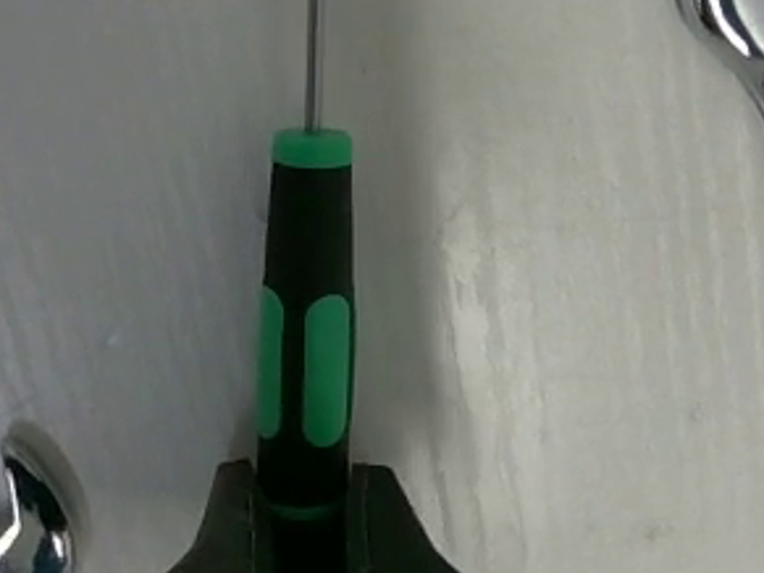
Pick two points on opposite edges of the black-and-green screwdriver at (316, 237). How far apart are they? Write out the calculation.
Physical size ≈ 1.0 cm
Edges: (266, 237), (350, 237)
Size in pixels = 350 − 266 = 84 px
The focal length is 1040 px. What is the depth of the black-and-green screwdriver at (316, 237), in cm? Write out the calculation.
Distance from the camera = focal length × physical size ÷ size in pixels = 1040 × 1.0 ÷ 84 = 12.4 cm
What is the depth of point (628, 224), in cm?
14.4
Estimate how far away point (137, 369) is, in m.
0.145
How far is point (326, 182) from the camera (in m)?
0.125
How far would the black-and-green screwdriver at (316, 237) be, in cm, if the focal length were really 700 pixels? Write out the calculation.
Distance from the camera = focal length × physical size ÷ size in pixels = 700 × 1.0 ÷ 84 = 8.3 cm
